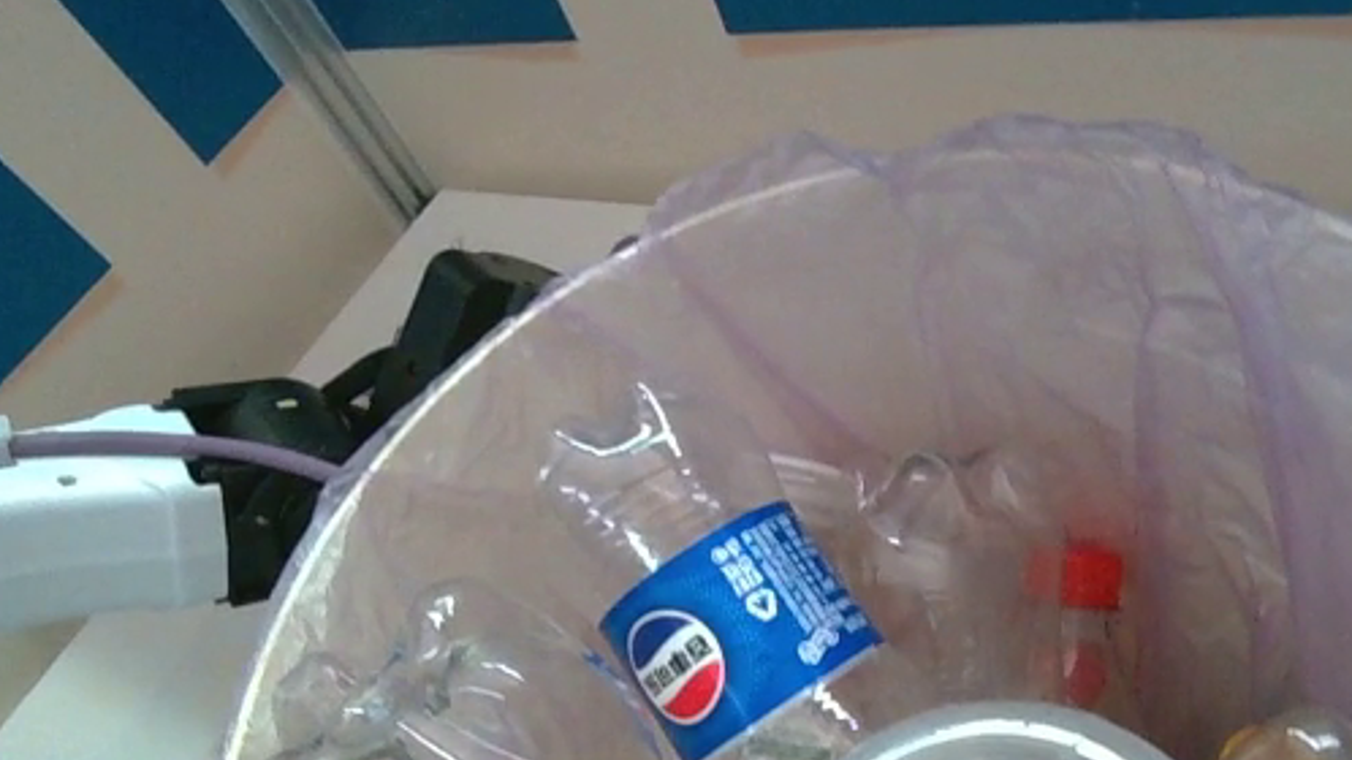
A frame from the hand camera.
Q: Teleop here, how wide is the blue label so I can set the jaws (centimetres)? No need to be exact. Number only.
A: 5
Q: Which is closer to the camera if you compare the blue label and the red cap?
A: blue label
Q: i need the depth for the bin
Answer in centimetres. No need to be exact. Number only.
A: 25
